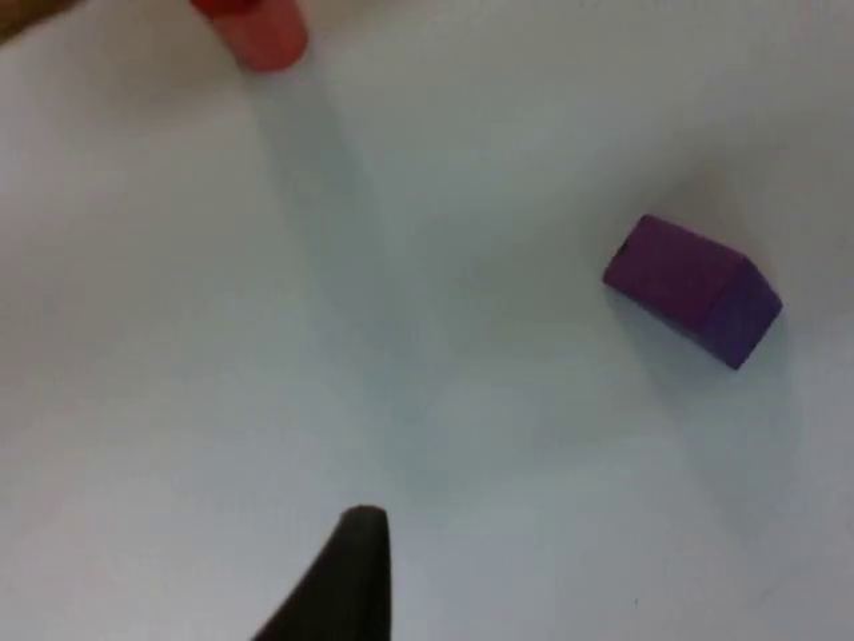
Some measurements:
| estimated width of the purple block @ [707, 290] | 2.8 centimetres. |
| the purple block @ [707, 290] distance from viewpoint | 24.8 centimetres. |
